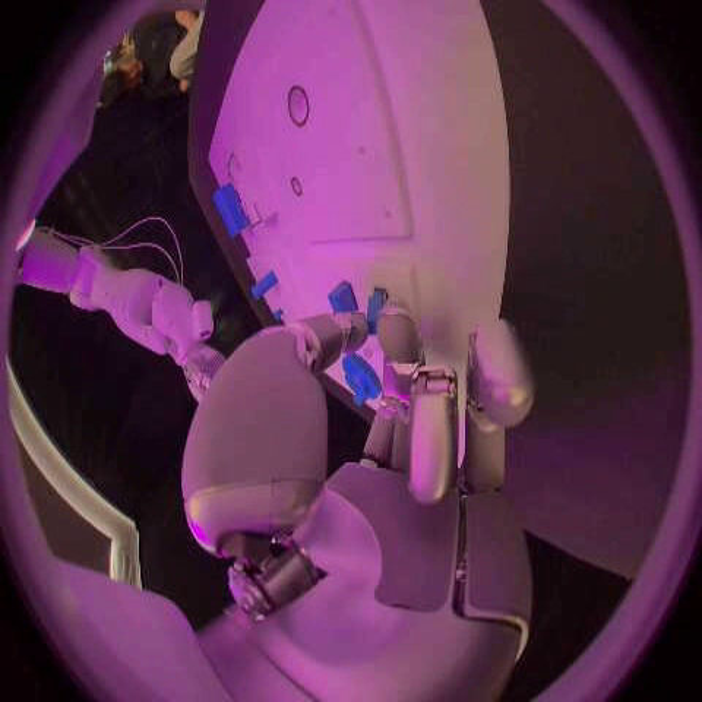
### How far back from the lens is pixel 493,193?
A. 13.5cm
B. 6.3cm
B

### Work out how far pixel 432,247 is from the board at pixel 366,132.
A. 3.5cm
B. 18.4cm
C. 10.6cm
D. 6.1cm
D

### Give the depth of pixel 442,199 relative to the camera.
A. 13.0cm
B. 8.0cm
B

### How far away does the board at pixel 366,132 sit from the point where this was shot?
A. 14.4cm
B. 7.7cm
C. 2.2cm
D. 4.1cm
B

### I'd like the distance from the camera to pixel 489,242.
A. 3.8cm
B. 7.6cm
B

### Distance of pixel 443,206 from the lens?
A. 2.7cm
B. 4.7cm
C. 1.5cm
D. 8.2cm
D

### What's the camera depth reading for pixel 459,185?
A. 7.1cm
B. 15.1cm
A

